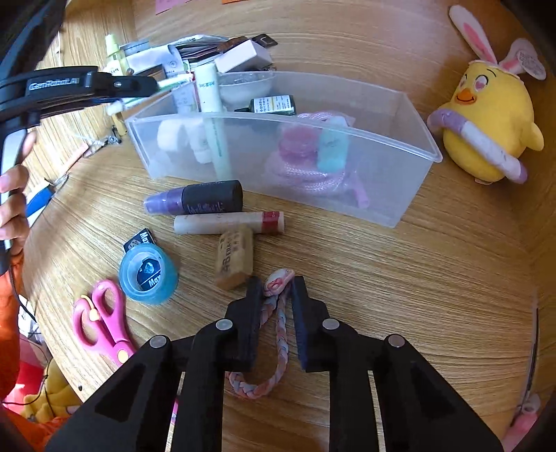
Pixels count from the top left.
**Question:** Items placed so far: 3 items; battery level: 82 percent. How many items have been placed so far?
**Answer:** 3 items

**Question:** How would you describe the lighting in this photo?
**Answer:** Bright and fairly even

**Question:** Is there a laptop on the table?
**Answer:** No, there is no laptop on the table.

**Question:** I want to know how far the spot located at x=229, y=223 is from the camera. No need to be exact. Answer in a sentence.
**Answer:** The camera's distance to the spot located at x=229, y=223 comes out to 0.15m.

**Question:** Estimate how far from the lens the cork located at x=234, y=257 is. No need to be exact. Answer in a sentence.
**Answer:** Seen from the camera, the cork located at x=234, y=257 lies at a depth of 0.13m.

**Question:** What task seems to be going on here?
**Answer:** Sorting small items with grippers

